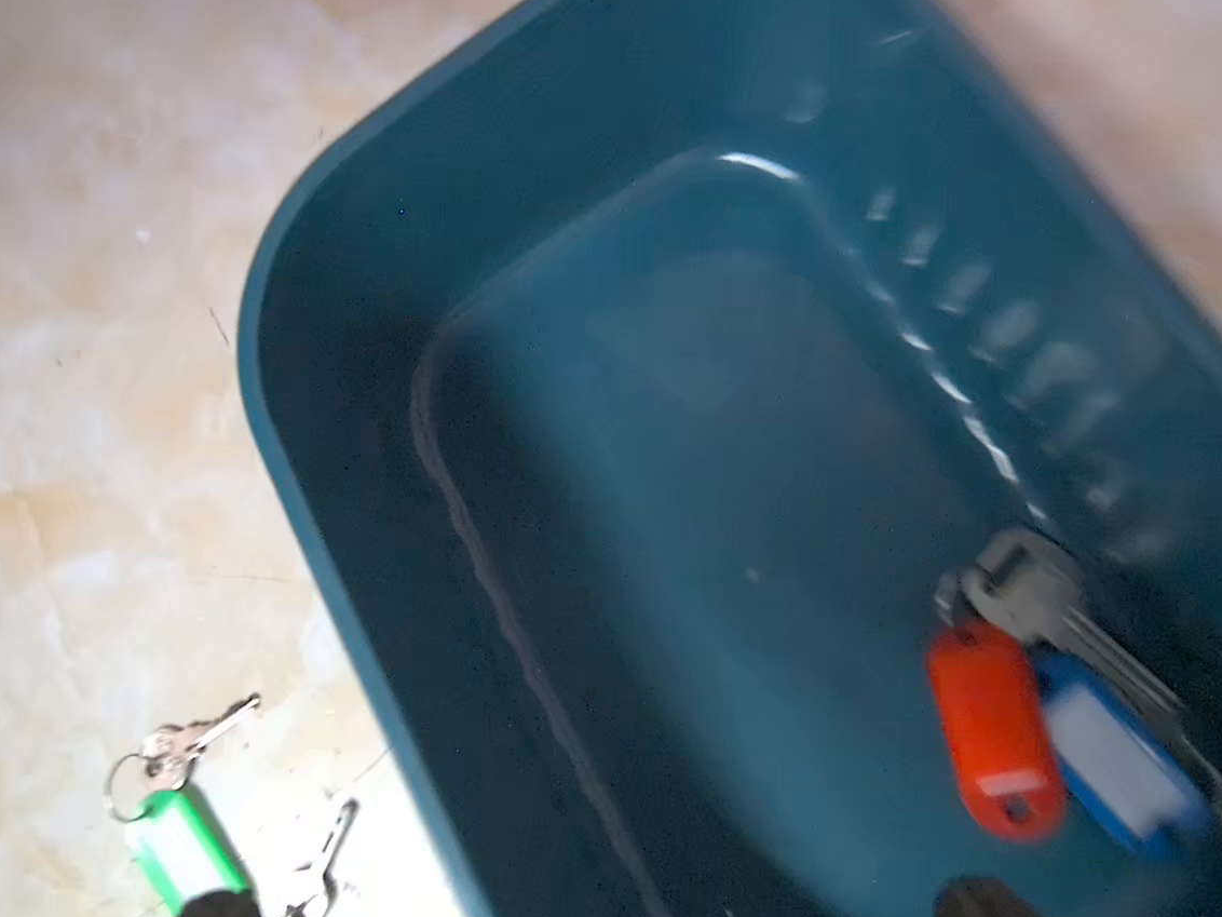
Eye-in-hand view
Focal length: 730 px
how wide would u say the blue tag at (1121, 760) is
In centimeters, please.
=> Approx. 2.2 cm
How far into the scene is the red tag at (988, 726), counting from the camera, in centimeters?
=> Approx. 17.3 cm
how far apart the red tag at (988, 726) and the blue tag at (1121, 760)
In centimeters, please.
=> Approx. 3.2 cm
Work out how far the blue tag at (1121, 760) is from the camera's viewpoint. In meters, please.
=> Approx. 0.172 m
